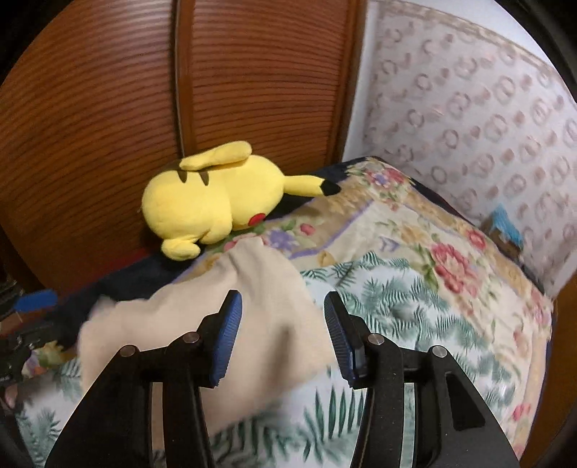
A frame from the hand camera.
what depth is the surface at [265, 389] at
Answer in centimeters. About 14.3 cm
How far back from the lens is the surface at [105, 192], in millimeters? About 474 mm
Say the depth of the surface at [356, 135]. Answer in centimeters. About 180.5 cm
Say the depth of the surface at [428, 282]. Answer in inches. About 22.7 in
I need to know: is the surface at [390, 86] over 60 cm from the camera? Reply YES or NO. YES
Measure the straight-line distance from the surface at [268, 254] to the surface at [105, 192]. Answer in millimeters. About 567 mm
